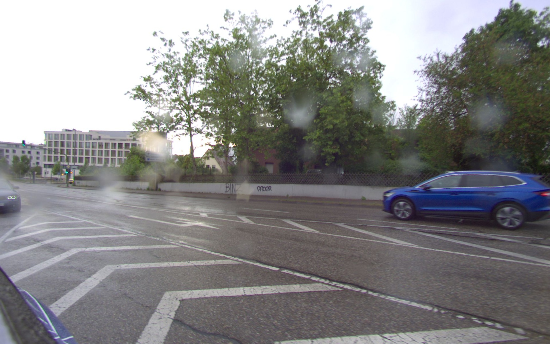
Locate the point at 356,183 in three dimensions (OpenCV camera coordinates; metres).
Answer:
(4.92, 0.72, 16.42)

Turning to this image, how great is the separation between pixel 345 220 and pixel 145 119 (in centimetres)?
2297

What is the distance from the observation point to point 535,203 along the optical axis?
24.4 ft

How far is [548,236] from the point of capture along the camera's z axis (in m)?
7.12

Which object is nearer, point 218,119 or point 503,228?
point 503,228

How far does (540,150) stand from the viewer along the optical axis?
11.8 metres

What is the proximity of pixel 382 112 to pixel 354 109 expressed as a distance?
10.1 feet

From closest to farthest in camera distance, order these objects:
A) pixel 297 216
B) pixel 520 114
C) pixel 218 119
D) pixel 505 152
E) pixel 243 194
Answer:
1. pixel 297 216
2. pixel 520 114
3. pixel 505 152
4. pixel 243 194
5. pixel 218 119

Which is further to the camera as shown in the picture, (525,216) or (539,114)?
(539,114)

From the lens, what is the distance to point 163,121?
977 inches

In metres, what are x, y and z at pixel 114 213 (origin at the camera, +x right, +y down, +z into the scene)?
(-6.63, 1.74, 12.14)

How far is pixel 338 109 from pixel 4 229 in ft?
48.6

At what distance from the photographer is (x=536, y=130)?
10.9 m

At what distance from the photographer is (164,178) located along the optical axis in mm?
32584

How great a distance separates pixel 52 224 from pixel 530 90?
1875 centimetres

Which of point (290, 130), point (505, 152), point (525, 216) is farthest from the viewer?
point (290, 130)

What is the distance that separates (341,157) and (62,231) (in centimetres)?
1539

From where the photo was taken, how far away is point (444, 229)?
8.74 meters

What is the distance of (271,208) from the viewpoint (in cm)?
1369

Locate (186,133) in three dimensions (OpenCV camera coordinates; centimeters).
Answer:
(-880, -376, 2976)

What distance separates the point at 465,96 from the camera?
13.2 m

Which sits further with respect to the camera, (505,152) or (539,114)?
(505,152)

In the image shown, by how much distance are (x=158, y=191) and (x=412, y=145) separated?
30.2m
